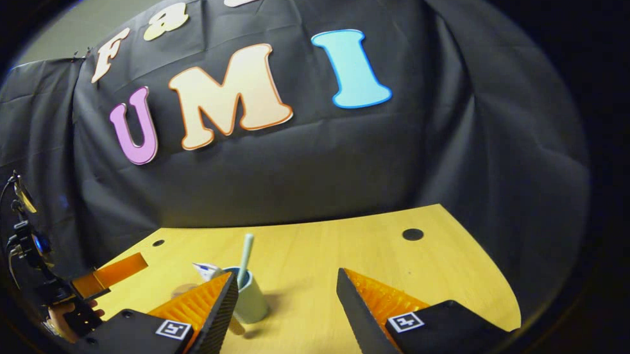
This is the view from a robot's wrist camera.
Question: Quick one: the spot at x=278, y=59 nearer the lens than the cup at x=254, y=304? Write 1 for yes and 0 for no.
Answer: 0

Question: Quick one: the spot at x=149, y=83 nearer the lens than the spot at x=149, y=217? Write 1 for yes and 0 for no.
Answer: 1

Question: Quick one: the spot at x=251, y=285 nearer the lens than the spot at x=167, y=179? Write 1 for yes and 0 for no.
Answer: 1

Question: How far off is the spot at x=285, y=92 from whoever took this picture? Measure in mm. No need to be exact. Just the number.
Answer: 539

Question: How far back from the lens is the spot at x=352, y=179? Measure in mm. No need to be exact. Just the number.
Answer: 581

Question: The spot at x=352, y=179 from the cup at x=254, y=304, distance? Measure in mm. No need to be exact. Just the number.
Answer: 440

